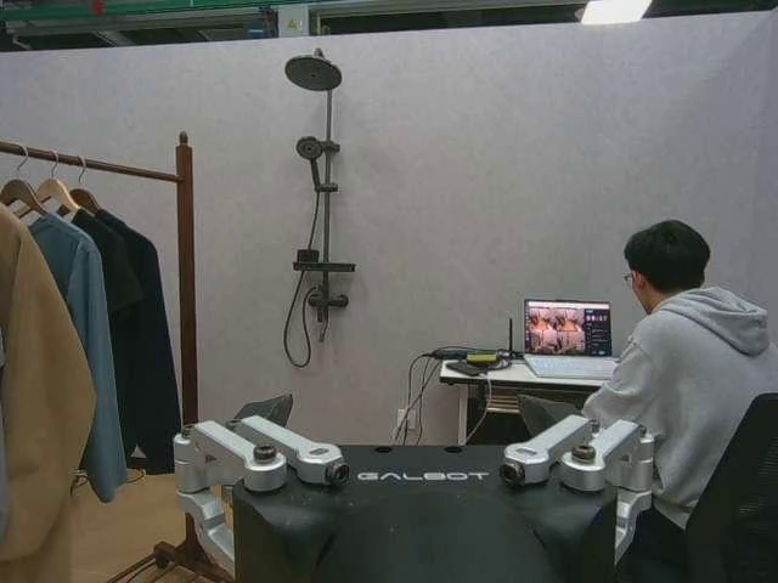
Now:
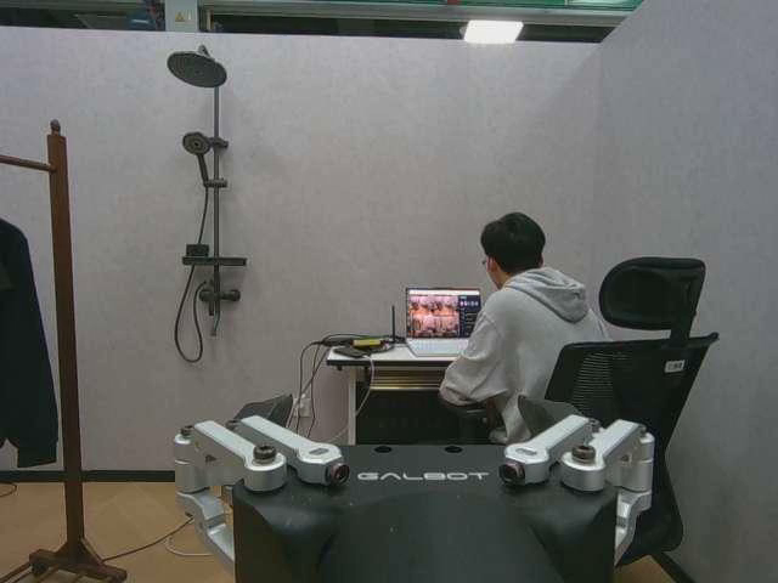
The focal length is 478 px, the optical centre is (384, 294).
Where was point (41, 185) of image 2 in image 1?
[170, 195]
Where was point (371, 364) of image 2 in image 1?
[488, 384]
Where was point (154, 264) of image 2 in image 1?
[267, 268]
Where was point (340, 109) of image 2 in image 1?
[456, 107]
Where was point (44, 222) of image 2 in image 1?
[172, 230]
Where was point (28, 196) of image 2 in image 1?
[159, 206]
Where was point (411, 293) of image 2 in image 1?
[530, 305]
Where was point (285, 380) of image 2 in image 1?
[392, 391]
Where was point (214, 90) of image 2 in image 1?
[327, 93]
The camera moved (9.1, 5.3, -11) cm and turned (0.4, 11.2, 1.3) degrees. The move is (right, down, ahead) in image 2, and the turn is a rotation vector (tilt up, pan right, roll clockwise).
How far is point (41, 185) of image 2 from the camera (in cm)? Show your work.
Same point in image 1: (170, 195)
Lens distortion: small
Without the rotation = (170, 195) rotated by (-0.4, -11.2, -1.3) degrees = (43, 194)
Disparity in y = 194 - 185 = 9 px, too small to triangulate
Estimated depth ≈ 222.8 cm
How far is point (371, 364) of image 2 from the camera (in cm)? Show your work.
Same point in image 1: (488, 384)
Lens distortion: small
Without the rotation = (488, 384) rotated by (-0.4, -11.2, -1.3) degrees = (395, 384)
Disparity in x = 395 - 371 = 24 px
Pixels from centre = 395 - 384 = 11 px
Depth = (focal length · move right - pixels from centre · move ahead) / disparity = (478 · 9.1 - 11 · (-11)) / 24 = (4349.8 - (-121)) / 24 = 4470.8 / 24 = 186.3 cm
